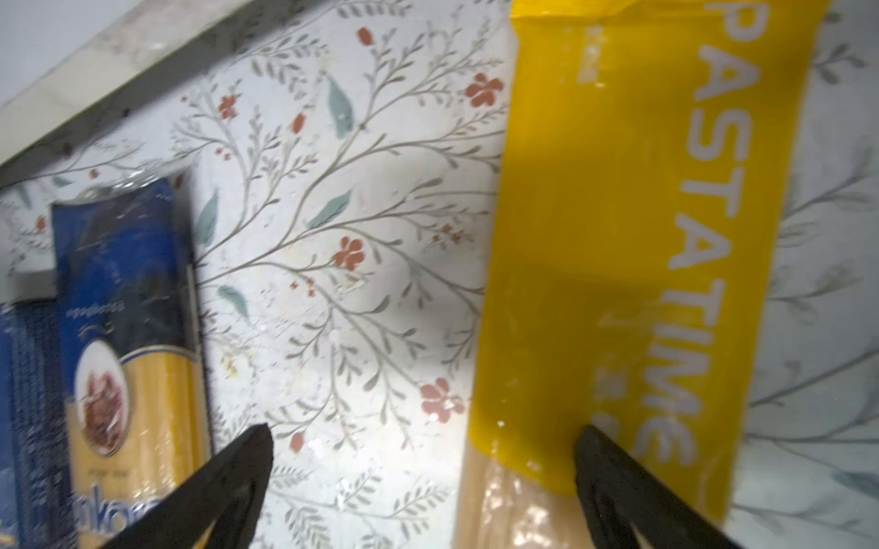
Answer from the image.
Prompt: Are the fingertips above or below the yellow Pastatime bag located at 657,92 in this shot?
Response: Below.

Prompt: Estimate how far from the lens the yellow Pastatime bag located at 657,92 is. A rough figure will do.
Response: 9 centimetres.

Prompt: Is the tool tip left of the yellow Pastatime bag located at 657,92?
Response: Yes.

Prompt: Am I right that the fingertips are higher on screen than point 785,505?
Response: Yes.

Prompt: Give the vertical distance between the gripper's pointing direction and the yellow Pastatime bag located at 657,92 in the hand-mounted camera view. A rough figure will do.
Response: Up 9 centimetres.

